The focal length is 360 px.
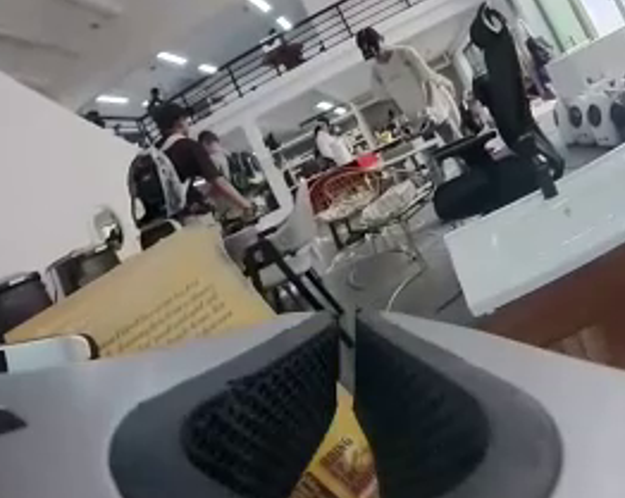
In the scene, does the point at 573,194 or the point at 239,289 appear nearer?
the point at 239,289

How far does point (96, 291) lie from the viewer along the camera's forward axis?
250 mm

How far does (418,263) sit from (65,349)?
220.4cm

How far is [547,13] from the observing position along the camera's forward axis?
12.243 ft

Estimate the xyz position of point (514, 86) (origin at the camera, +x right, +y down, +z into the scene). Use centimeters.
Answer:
(81.2, -60.9, 120.1)

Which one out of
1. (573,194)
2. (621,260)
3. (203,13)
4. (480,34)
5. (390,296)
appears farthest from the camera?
(203,13)

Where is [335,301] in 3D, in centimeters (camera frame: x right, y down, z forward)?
(12.9, 30.7, 216.7)

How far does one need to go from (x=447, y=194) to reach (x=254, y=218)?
49.03 inches

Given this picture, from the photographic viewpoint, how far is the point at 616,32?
7.036 feet

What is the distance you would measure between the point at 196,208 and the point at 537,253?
6.044 ft

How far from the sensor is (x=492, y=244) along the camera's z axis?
0.820m

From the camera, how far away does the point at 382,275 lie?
2.400 m

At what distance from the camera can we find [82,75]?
6.054 m

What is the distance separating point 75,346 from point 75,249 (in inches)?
153.41

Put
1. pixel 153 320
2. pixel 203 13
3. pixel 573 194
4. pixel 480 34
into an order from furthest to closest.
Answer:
pixel 203 13, pixel 480 34, pixel 573 194, pixel 153 320

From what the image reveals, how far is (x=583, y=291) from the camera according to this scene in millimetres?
578

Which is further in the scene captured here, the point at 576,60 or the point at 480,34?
the point at 576,60

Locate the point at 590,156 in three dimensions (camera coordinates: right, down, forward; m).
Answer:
(2.142, -0.590, 2.264)

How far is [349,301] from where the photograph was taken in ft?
7.438

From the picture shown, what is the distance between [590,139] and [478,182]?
1754mm

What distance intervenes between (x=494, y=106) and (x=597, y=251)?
110.2 centimetres

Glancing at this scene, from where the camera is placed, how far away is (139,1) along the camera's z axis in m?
5.321

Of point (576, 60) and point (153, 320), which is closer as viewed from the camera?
point (153, 320)
